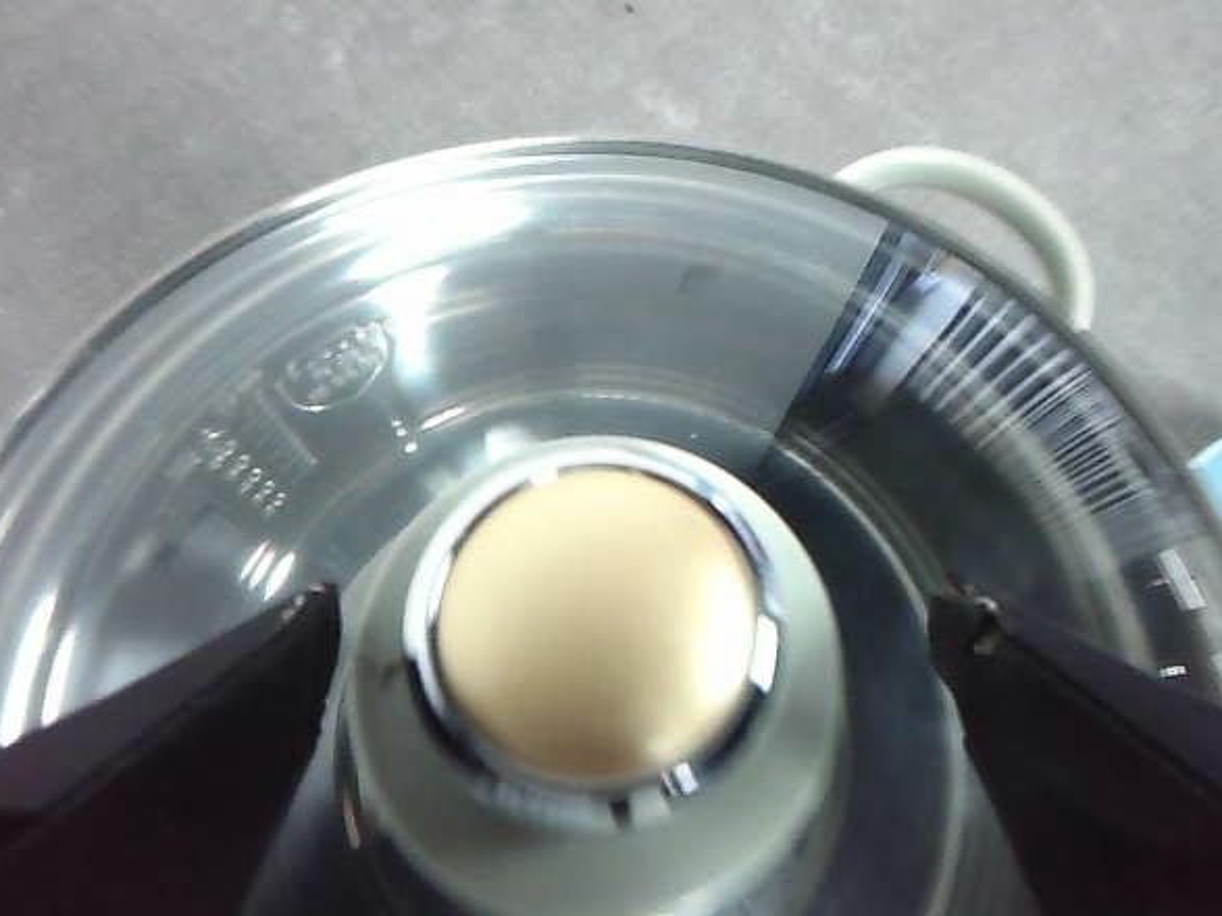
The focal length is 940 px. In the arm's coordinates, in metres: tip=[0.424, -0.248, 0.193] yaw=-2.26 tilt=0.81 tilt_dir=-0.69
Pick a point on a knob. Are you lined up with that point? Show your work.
Knob: pixel (606, 623)
Where the gripper would land if lowered vertically: (639, 608)
Error right in the image ≈ -0.004 m
Error up in the image ≈ -0.005 m
Image right, in the arm's axes = (cos(yaw), sin(yaw)) = (cos(-2.26), sin(-2.26)) = (-0.636, -0.772)
Image up, in the arm's axes = (-sin(yaw), cos(yaw)) = (0.772, -0.636)
Move = error right × image right + error up × image up = -0.004 × (-0.636, -0.772) + (-0.005) × (0.772, -0.636) = (-0.001, 0.006) m
Goal = tip + move = (0.424, -0.248) + (-0.001, 0.006) = (0.423, -0.242) m
Length of the move = √((-0.001)² + 0.006²) = 0.006 m
Lined up (within 0.02 m)? 0.006 < 0.02, so yes
